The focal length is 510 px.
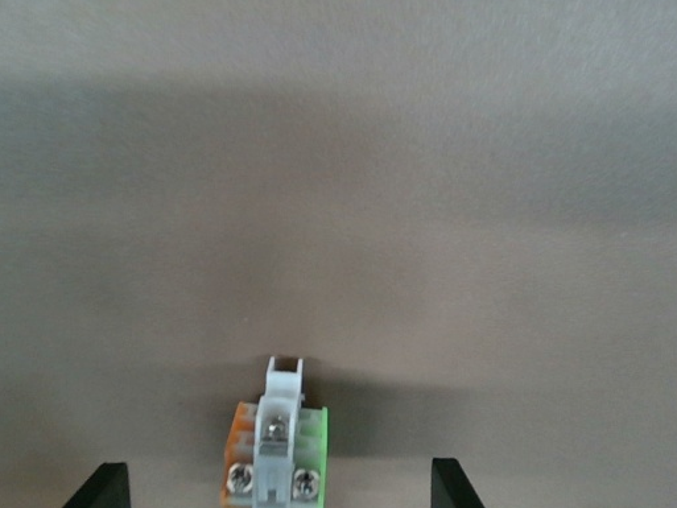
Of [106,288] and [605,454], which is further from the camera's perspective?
[605,454]

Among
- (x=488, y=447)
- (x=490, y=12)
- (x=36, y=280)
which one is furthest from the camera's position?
(x=488, y=447)

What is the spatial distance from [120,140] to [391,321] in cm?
9.6

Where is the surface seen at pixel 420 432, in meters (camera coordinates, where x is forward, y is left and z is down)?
(0.177, -0.028, 0.062)

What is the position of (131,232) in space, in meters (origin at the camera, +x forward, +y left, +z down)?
(0.150, 0.062, -0.006)

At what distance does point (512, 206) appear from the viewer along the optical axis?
15.0cm

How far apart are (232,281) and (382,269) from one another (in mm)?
46

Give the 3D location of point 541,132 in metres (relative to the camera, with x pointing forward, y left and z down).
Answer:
(0.143, -0.055, -0.033)

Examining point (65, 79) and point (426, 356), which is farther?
point (426, 356)

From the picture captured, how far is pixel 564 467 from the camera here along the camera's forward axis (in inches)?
7.21

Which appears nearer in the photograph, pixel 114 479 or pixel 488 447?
pixel 114 479

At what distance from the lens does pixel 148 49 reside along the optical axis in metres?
0.133

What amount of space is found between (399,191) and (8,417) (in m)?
0.156

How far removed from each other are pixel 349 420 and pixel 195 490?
0.215ft

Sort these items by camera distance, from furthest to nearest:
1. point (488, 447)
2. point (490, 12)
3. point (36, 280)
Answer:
point (488, 447), point (36, 280), point (490, 12)

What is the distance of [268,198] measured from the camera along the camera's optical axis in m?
0.148

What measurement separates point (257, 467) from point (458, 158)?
103mm

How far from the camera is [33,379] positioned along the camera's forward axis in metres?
0.167

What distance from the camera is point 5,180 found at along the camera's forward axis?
14.4 centimetres

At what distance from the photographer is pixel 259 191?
14.7cm

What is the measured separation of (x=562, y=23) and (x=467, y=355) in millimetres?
98

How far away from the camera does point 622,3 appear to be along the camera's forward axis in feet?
0.434

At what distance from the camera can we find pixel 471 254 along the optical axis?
15.4 centimetres
